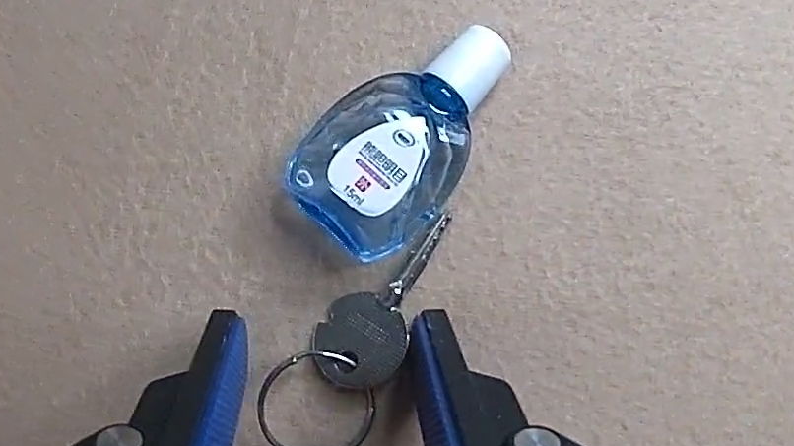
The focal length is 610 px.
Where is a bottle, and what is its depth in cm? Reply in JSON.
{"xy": [380, 165], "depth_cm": 11.7}
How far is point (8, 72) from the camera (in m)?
0.150
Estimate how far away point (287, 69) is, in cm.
14.2
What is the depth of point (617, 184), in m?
0.129
